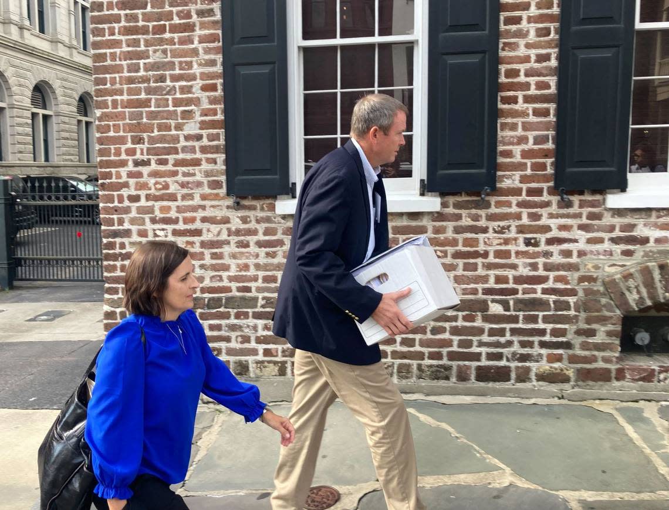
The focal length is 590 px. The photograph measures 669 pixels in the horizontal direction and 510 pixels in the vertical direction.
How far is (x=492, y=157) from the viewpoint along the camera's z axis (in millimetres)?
4000

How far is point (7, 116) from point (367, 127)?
2823 cm

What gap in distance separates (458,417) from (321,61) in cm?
268

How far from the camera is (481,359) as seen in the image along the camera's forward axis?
4.18m

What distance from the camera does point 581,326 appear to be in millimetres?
4070

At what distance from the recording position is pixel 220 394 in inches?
88.9

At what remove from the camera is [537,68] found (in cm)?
395

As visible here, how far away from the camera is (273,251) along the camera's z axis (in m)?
4.30

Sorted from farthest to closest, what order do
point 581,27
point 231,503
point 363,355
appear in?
point 581,27, point 231,503, point 363,355

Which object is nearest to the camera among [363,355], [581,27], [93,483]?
[93,483]

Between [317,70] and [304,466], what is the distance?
285 centimetres

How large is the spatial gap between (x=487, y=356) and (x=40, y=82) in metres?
30.3

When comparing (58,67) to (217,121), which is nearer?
(217,121)

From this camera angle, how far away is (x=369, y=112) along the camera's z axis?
2484 mm

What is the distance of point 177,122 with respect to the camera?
429 centimetres

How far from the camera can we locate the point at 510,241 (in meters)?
4.08

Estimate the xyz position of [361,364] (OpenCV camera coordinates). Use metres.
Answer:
(0.11, 0.46, 2.47)

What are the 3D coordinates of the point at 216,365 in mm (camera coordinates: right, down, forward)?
(-453, 425, 2270)

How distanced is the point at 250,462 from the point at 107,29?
319 centimetres

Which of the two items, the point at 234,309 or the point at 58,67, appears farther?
the point at 58,67

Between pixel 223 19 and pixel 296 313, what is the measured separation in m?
2.56

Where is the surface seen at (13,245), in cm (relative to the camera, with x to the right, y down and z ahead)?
(-494, -15, 907)

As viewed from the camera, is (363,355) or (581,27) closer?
(363,355)
